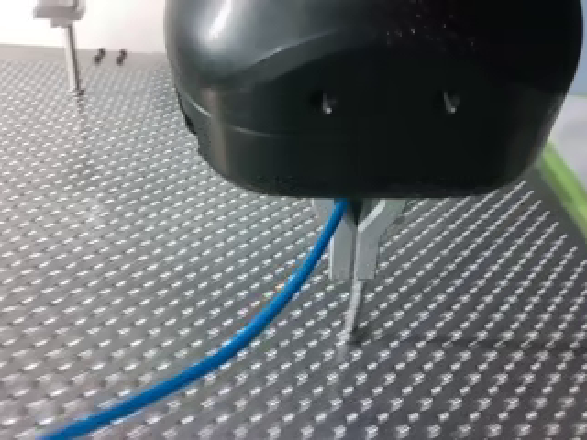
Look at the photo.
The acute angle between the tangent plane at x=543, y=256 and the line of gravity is 90 deg.
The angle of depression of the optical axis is 34 deg.
